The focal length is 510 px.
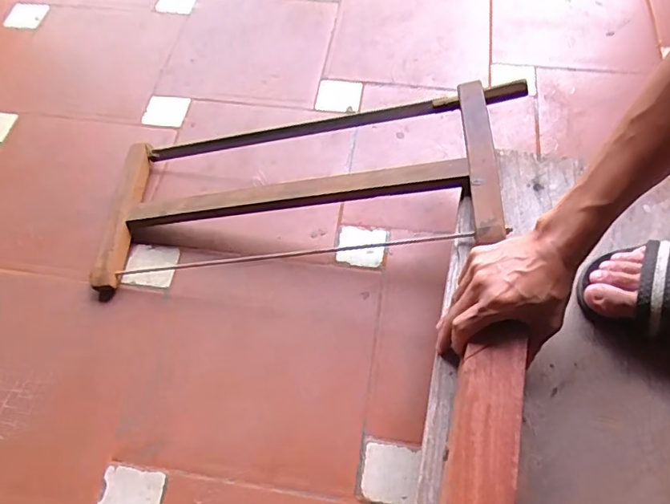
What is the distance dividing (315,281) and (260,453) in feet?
0.769

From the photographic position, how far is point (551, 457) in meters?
0.480

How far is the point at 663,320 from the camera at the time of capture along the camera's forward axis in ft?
1.615

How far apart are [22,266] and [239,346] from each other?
0.361 m

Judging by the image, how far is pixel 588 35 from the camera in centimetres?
93.3

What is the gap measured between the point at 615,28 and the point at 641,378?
719 millimetres

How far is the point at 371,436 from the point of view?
0.610 meters

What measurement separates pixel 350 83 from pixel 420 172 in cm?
32.1

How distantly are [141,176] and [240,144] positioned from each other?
16.2 cm

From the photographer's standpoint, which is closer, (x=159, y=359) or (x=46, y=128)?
(x=159, y=359)

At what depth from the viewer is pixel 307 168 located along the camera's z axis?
2.744 ft

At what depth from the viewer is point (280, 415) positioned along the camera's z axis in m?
0.633

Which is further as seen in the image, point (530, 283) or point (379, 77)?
point (379, 77)

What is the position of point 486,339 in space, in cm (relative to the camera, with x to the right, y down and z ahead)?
(14.3, 8.2, 47.7)

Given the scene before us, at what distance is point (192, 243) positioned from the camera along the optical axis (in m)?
0.749

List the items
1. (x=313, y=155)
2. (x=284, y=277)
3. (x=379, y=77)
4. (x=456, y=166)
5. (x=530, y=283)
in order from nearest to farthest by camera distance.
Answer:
(x=530, y=283)
(x=456, y=166)
(x=284, y=277)
(x=313, y=155)
(x=379, y=77)

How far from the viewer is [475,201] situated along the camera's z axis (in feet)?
1.928

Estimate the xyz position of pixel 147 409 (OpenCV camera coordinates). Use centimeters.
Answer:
(-23.6, 19.8, 63.8)

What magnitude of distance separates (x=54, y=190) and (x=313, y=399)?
549 mm

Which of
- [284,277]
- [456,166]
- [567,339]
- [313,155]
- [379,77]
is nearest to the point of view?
[567,339]

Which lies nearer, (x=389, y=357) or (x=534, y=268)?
(x=534, y=268)

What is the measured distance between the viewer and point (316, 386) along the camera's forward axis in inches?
25.63

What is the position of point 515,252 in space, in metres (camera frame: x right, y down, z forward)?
(0.172, 0.000, 0.481)
